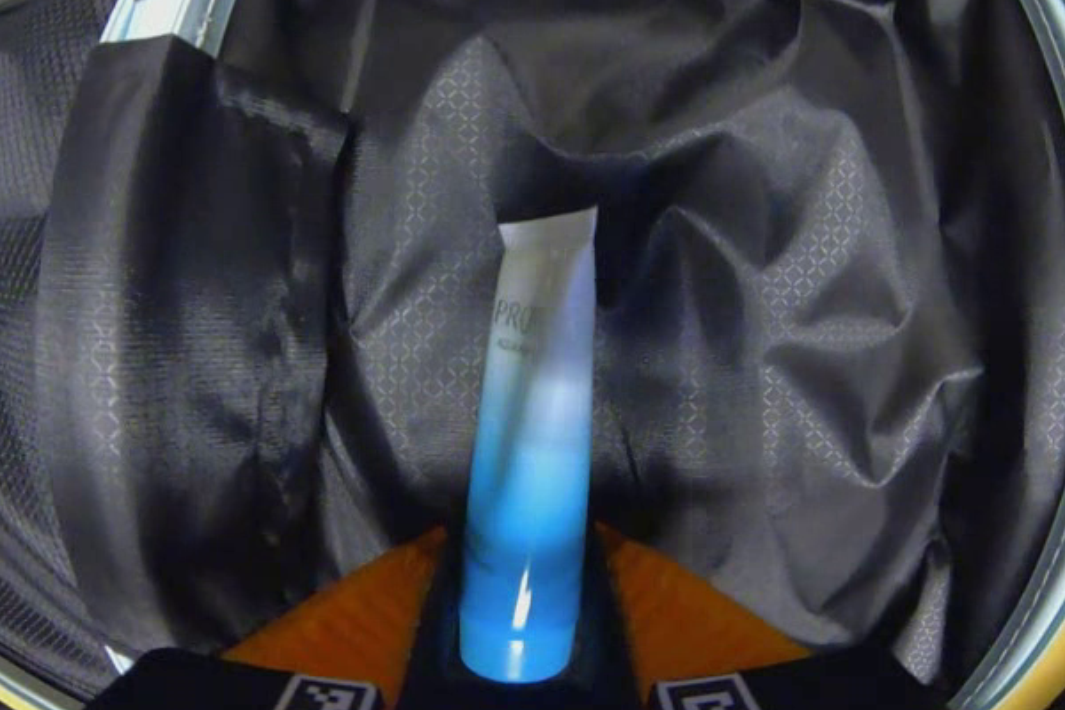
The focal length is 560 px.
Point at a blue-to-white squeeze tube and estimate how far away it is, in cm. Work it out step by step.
Location: (531, 437)
Endpoints: (476, 440), (589, 449)
Apparent span = sqrt((589 - 476)^2 + (449 - 440)^2) = 113 px
Real span: about 2.4 cm
Depth = focal length * real span / apparent span = 560 * 2.4 / 113 = 11.9 cm
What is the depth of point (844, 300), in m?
0.135
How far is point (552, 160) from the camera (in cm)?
13.6
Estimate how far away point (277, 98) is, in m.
0.105
